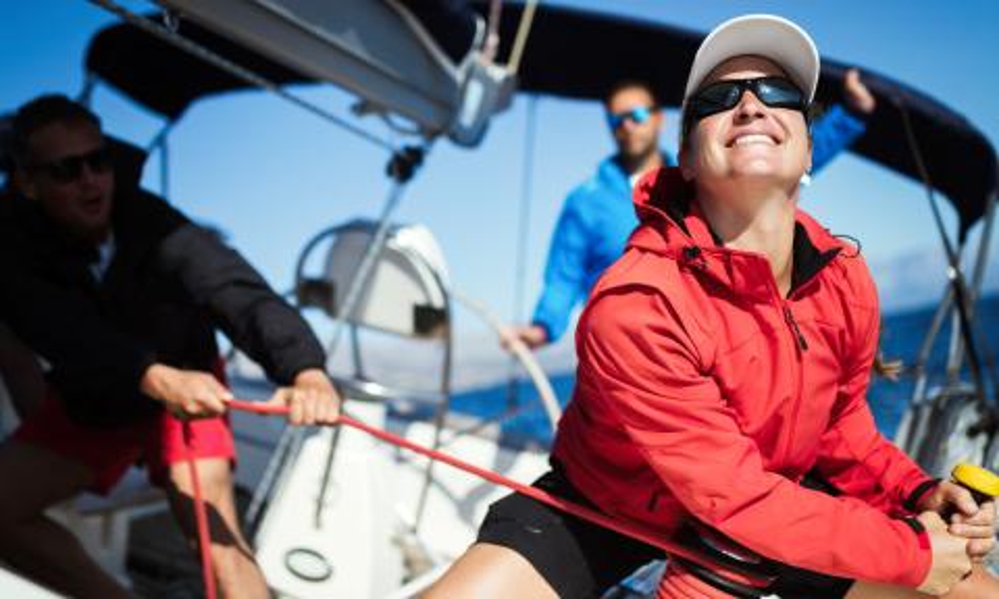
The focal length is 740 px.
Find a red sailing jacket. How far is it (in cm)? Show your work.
Pixel: (739, 398)
Opposite edges: (619, 261), (906, 585)
Apparent span = √((906 - 619)² + (585 - 261)²) = 433 px
Physical span ≈ 51.2 cm
Distance from the camera = focal length × physical span / apparent span = 740 × 51.2 / 433 = 87.5 cm
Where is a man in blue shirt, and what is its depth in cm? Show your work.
Pixel: (612, 206)
Opposite edges: (504, 344), (854, 69)
Apparent span = √((854 - 504)² + (344 - 69)²) = 445 px
Physical span ≈ 107.0 cm
Distance from the camera = focal length × physical span / apparent span = 740 × 107.0 / 445 = 177.9 cm
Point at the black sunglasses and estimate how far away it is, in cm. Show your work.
Pixel: (735, 94)
Opposite edges: (687, 105), (804, 94)
Apparent span = √((804 - 687)² + (105 - 94)²) = 118 px
Physical span ≈ 14.6 cm
Distance from the camera = focal length × physical span / apparent span = 740 × 14.6 / 118 = 91.6 cm
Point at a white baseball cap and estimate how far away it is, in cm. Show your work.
Pixel: (758, 44)
Opposite edges: (698, 50), (816, 50)
Apparent span = 816 - 698 = 118 px
Physical span ≈ 15.2 cm
Distance from the camera = focal length × physical span / apparent span = 740 × 15.2 / 118 = 95.3 cm
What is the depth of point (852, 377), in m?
1.005
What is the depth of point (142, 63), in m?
2.244
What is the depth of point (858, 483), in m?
1.048
